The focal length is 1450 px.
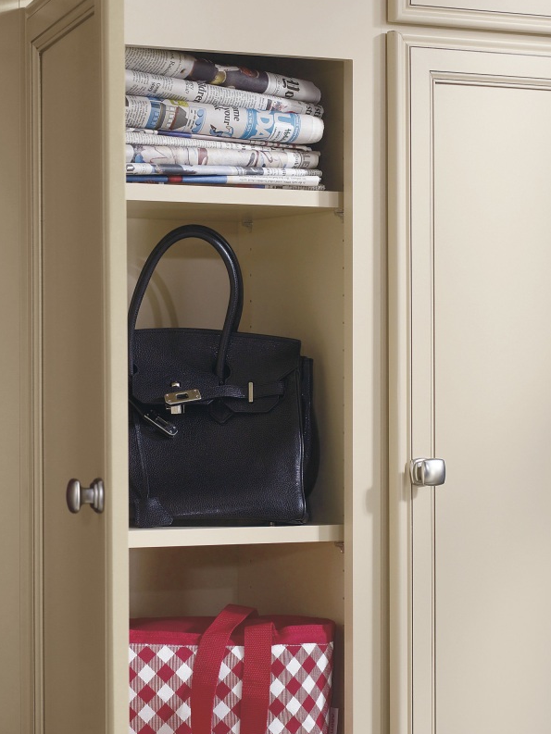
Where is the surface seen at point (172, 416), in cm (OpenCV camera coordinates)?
(-15, 7, 207)

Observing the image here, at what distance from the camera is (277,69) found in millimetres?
2217

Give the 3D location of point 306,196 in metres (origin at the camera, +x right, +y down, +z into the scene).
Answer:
(0.05, -0.25, 2.10)

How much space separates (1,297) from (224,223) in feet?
1.67

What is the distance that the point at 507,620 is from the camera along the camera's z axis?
220 centimetres

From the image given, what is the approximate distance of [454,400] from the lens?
7.08 feet

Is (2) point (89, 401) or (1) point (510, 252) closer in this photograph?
(2) point (89, 401)

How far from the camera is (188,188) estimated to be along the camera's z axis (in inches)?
78.6

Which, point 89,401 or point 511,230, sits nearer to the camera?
point 89,401

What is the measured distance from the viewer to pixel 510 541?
2200 millimetres

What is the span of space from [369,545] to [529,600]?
0.27 metres

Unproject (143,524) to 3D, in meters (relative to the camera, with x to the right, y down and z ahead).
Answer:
(-0.19, 0.22, 2.03)

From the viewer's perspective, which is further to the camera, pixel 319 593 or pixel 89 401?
pixel 319 593

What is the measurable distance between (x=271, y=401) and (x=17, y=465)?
1.25 feet

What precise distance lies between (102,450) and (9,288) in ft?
1.46

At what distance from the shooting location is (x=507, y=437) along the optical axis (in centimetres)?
219

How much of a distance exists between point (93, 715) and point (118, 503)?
277 mm

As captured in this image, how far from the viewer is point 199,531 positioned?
2.02 m

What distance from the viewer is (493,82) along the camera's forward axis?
2175mm

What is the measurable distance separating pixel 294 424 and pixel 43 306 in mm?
424

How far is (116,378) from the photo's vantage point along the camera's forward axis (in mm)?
1607
